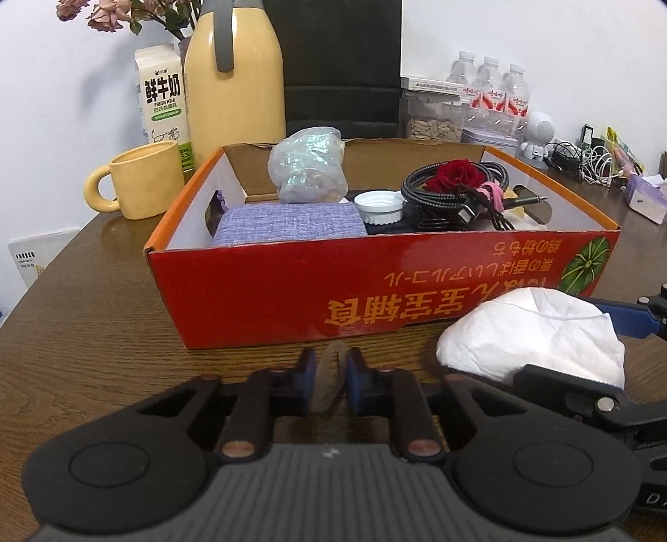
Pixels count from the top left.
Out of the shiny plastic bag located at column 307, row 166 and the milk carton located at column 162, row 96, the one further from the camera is the milk carton.
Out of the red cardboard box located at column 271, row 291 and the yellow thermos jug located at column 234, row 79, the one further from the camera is the yellow thermos jug.
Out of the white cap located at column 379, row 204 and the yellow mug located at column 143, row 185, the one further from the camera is the yellow mug.
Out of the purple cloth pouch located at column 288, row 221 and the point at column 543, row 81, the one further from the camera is the point at column 543, row 81.
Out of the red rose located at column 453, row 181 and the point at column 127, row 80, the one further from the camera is the point at column 127, row 80.
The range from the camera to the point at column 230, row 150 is 31.9 centimeters.
